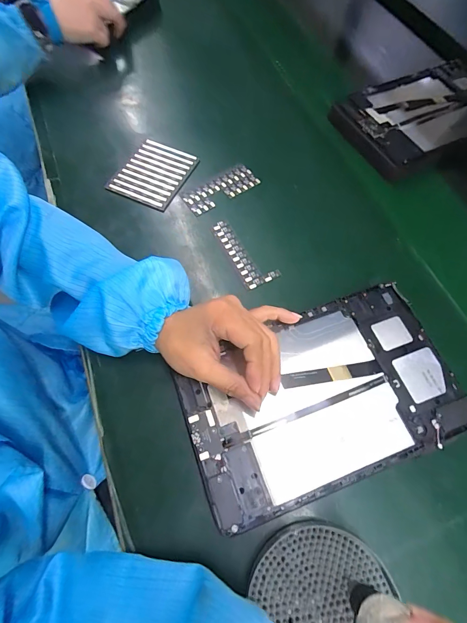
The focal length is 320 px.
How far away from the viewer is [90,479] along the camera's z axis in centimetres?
39.0

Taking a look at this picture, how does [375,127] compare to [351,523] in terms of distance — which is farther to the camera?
[375,127]

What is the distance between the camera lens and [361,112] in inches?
17.87

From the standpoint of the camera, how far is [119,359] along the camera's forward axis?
13.01 inches

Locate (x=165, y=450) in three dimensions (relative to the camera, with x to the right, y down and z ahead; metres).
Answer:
(-0.064, 0.130, 0.298)

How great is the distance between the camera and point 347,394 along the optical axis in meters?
0.28

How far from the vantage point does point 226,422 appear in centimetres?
27.9

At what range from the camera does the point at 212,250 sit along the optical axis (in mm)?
380

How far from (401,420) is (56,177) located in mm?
493

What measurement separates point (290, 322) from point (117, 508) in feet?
0.74

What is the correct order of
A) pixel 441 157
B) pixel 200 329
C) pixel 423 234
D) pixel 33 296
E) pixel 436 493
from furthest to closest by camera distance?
pixel 441 157, pixel 423 234, pixel 33 296, pixel 436 493, pixel 200 329

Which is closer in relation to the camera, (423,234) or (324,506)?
(324,506)

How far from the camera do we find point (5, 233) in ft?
0.98

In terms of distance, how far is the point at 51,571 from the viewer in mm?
263

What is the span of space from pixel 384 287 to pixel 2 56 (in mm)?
596

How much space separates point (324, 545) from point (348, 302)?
8.38 inches

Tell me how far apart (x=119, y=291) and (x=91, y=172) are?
25.6 cm

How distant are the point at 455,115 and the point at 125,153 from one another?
47.4 centimetres

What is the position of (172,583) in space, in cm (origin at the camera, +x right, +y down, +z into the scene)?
(-4.5, 19.9, 23.2)

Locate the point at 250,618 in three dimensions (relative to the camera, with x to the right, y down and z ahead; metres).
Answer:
(0.011, 0.192, 0.199)

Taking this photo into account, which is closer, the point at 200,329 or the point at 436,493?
the point at 200,329

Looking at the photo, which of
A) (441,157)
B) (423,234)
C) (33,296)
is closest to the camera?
(33,296)

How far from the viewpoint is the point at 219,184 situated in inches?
16.47
